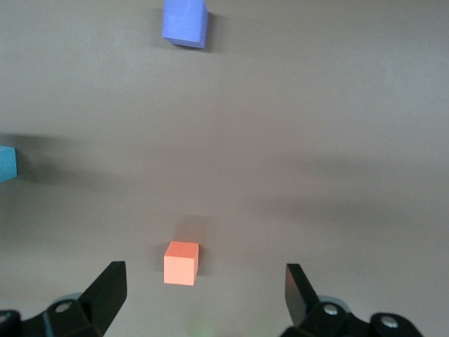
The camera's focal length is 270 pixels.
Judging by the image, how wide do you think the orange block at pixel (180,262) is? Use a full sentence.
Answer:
The width of the orange block at pixel (180,262) is 6.8 centimeters.
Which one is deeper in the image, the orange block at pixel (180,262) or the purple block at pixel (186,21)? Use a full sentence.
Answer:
Of the purple block at pixel (186,21) and the orange block at pixel (180,262), the camera is farther from the orange block.
